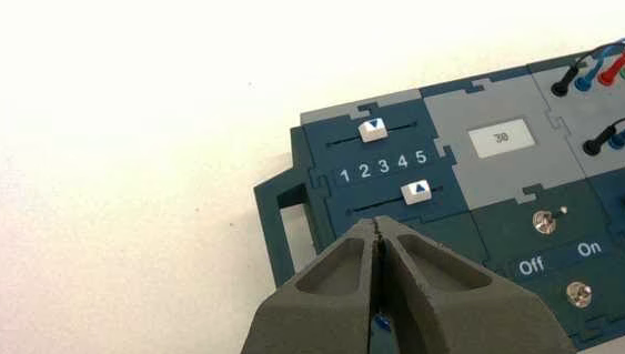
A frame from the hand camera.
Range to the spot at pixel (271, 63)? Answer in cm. 50.1 cm
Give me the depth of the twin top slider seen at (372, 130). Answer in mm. 355 mm
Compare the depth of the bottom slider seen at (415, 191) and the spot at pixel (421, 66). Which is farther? the spot at pixel (421, 66)
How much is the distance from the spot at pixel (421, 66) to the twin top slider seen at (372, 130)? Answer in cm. 18.1 cm
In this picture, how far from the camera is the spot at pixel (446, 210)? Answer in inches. 13.6 in
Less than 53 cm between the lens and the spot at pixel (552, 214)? yes
